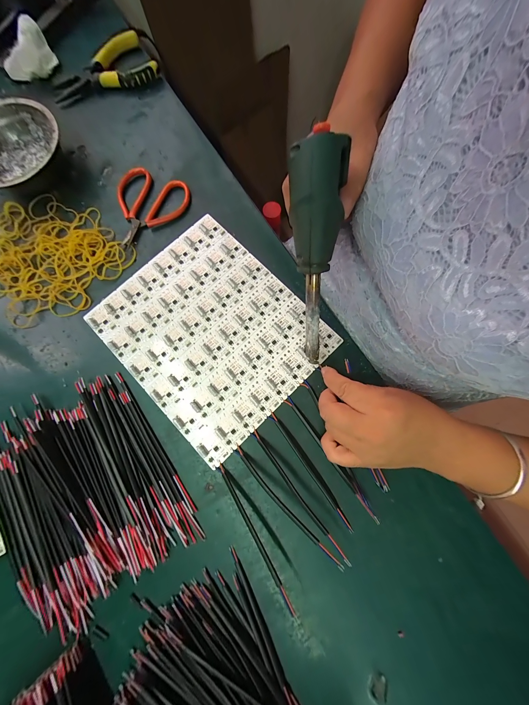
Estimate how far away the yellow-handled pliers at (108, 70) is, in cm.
31.5
